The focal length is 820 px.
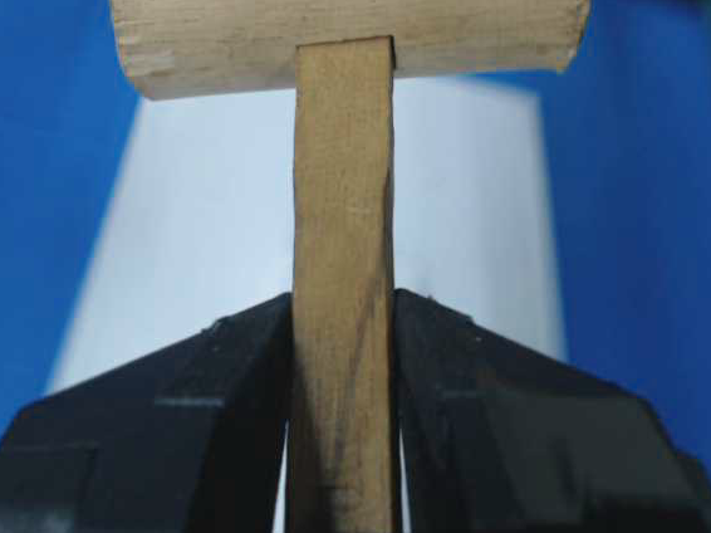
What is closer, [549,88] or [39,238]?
[39,238]

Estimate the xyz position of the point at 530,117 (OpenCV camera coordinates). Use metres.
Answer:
(0.108, -0.092, 0.505)

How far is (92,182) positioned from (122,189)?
0.047ft

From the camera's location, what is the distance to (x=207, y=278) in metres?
0.38

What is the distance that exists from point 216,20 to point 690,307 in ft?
1.17

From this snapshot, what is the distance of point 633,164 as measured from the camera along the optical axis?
0.49 meters

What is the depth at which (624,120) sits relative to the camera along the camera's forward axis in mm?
514

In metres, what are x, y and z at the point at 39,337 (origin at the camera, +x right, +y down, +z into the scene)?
(-0.130, 0.029, 0.335)

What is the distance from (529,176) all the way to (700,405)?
15.5cm

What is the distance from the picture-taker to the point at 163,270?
37.2 cm

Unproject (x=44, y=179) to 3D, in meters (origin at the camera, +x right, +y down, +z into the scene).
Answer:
(-0.144, -0.040, 0.377)

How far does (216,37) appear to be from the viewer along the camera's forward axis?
153 millimetres

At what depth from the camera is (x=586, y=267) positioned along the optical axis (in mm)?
438

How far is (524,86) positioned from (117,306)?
30.2 centimetres

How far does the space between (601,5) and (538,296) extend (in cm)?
27.8

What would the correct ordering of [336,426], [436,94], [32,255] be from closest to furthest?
[336,426]
[32,255]
[436,94]

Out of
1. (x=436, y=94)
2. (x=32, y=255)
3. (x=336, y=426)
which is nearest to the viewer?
(x=336, y=426)

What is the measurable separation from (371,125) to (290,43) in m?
0.02

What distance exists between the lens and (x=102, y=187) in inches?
15.35

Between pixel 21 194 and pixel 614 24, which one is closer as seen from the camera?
pixel 21 194

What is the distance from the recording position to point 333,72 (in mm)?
149

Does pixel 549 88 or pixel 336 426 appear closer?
pixel 336 426

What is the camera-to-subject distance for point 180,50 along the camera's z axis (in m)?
0.15
